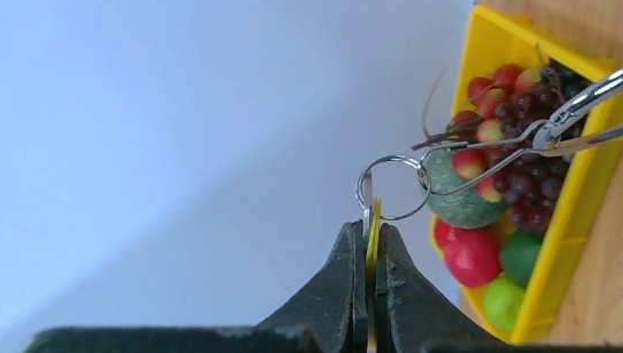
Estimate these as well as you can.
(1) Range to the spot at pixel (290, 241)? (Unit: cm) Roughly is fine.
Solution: It's 76 centimeters away.
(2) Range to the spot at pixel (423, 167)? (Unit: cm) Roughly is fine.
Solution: It's 62 centimeters away.
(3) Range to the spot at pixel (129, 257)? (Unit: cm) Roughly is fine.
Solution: It's 72 centimeters away.
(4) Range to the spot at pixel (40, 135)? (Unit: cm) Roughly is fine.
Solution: It's 65 centimeters away.
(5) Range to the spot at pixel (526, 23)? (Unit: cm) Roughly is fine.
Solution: It's 55 centimeters away.
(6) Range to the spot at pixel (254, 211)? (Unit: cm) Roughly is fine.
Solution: It's 74 centimeters away.
